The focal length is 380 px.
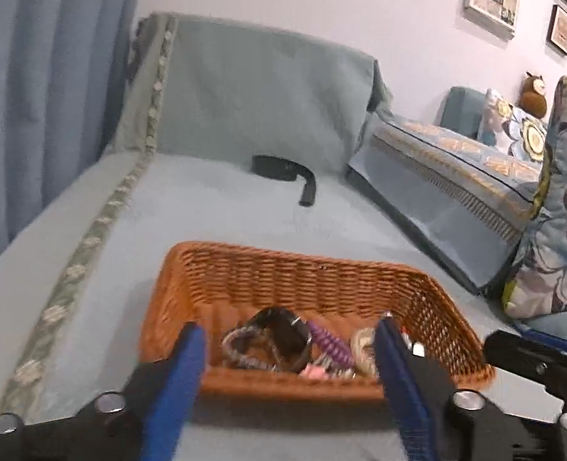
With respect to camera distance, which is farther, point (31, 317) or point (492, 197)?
point (492, 197)

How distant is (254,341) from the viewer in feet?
1.00

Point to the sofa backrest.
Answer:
(267, 98)

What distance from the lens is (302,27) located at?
1.21 m

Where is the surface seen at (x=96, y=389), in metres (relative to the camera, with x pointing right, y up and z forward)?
(-0.151, -0.126, 0.258)

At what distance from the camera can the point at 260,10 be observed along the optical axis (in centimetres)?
116.1

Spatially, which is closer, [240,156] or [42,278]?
[42,278]

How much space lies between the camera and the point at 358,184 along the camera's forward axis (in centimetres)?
114.2

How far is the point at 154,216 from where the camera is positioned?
60.5 centimetres

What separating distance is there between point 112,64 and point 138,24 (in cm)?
20.7

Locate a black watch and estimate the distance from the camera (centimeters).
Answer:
(283, 335), 30.5 centimeters

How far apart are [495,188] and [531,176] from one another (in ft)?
0.32

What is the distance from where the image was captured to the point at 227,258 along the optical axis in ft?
1.29

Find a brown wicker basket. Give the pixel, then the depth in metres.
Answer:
[292, 274], 0.404 metres

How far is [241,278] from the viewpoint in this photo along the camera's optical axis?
39.7 cm

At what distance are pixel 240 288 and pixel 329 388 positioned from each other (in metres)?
0.18

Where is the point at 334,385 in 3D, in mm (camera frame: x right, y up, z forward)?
(34, -105, 240)

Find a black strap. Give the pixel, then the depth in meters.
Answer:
[286, 172], 1.061 meters

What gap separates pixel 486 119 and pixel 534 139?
9.06 inches

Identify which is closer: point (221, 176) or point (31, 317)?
point (31, 317)

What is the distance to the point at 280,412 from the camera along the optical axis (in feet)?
0.92

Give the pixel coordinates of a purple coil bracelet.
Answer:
(329, 348)
